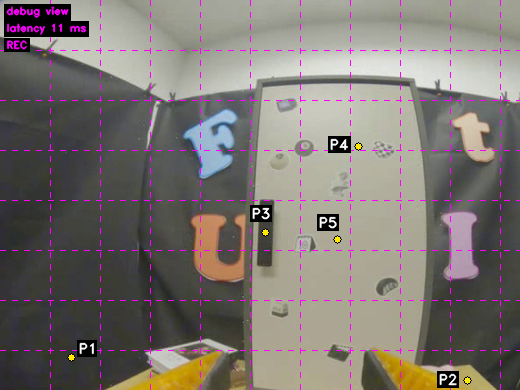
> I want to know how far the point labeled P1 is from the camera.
The camera is 76.5 centimeters from the point labeled P1.
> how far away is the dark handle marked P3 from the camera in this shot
Somewhere near 53.4 centimeters.
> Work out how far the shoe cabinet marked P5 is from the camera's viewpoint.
Depth: 50.4 centimeters.
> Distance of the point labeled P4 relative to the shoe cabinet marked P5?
Around 21.7 centimeters.
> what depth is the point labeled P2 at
50.6 centimeters from the camera.
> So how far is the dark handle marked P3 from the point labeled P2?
About 83.5 centimeters.
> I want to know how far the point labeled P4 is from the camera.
Approximately 53.6 centimeters.
